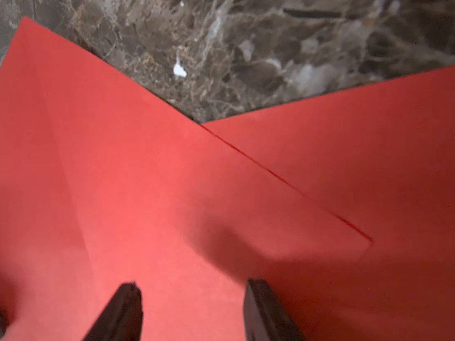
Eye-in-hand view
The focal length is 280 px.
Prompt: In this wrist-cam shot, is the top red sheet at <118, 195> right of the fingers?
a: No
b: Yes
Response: a: No

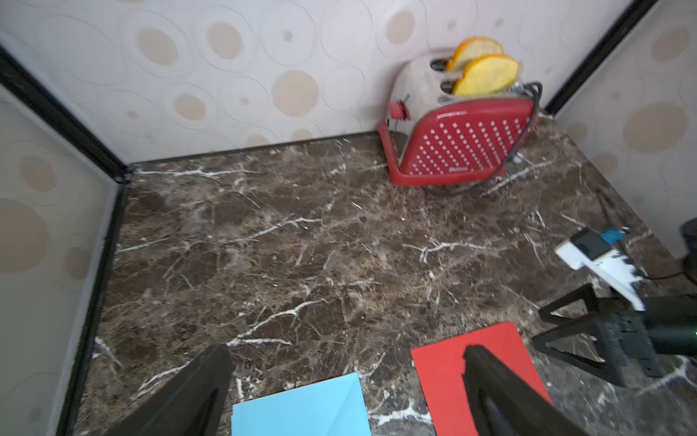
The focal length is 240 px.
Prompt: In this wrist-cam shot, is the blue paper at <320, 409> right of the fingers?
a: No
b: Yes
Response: a: No

